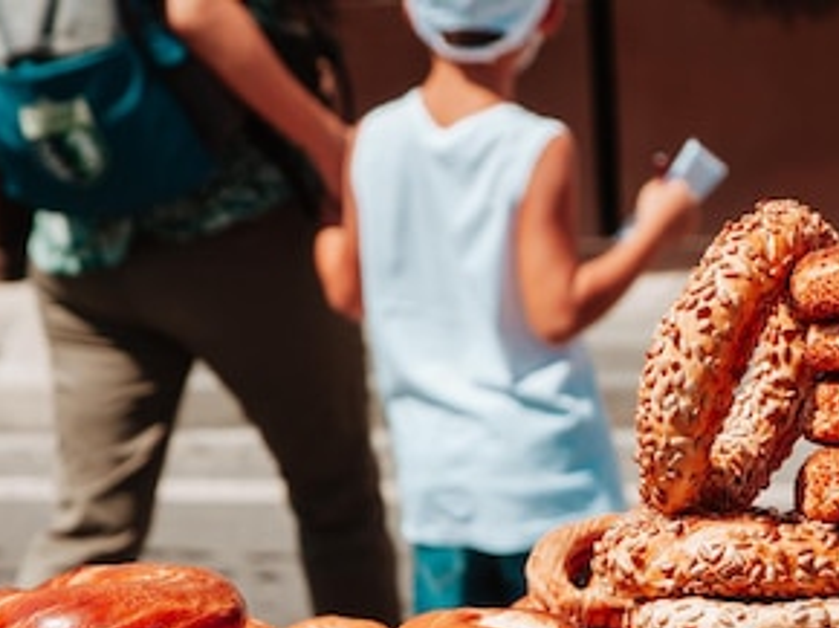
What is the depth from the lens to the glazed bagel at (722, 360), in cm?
279.7
